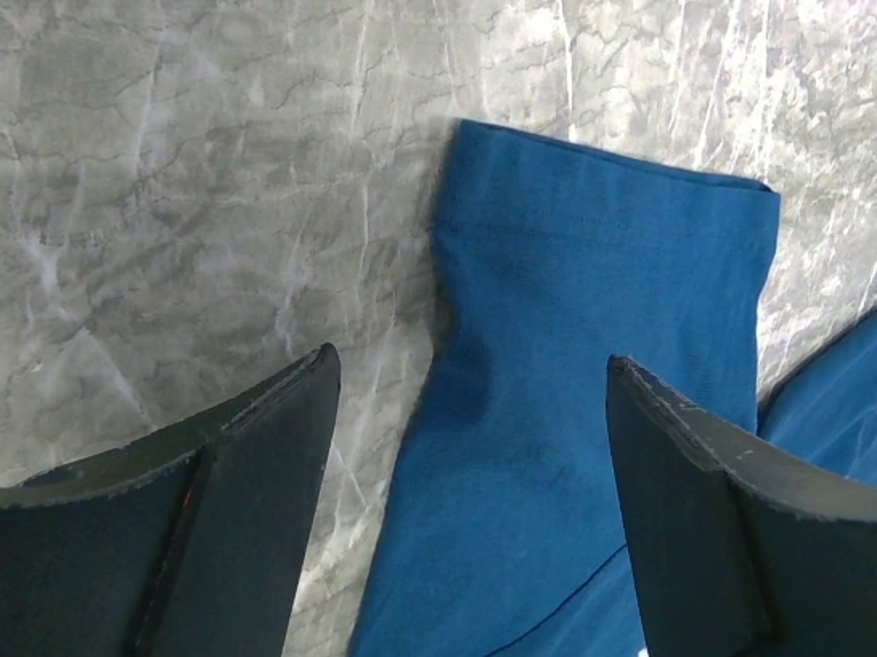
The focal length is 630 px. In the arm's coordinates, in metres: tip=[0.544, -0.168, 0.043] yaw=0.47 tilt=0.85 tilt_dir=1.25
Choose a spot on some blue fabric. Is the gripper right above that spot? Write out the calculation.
Blue fabric: at (868, 412)
Spot straight below the gripper: (414, 333)
Gap right in the picture ≈ 0.309 m
Gap up in the picture ≈ -0.125 m
Picture right, in the arm's axes = (cos(yaw), sin(yaw)) = (cos(0.47), sin(0.47)) = (0.892, 0.453)
Picture up, in the arm's axes = (-sin(yaw), cos(yaw)) = (-0.453, 0.892)
Move = gap right × picture right + gap up × picture up = 0.309 × (0.892, 0.453) + (-0.125) × (-0.453, 0.892) = (0.332, 0.028) m
New position = tip + move = (0.544, -0.168) + (0.332, 0.028) = (0.876, -0.140) m
Distance to move = √(0.332² + 0.028²) = 0.333 m
Lined up (within 0.02 m)? 0.333 ≥ 0.02, so no
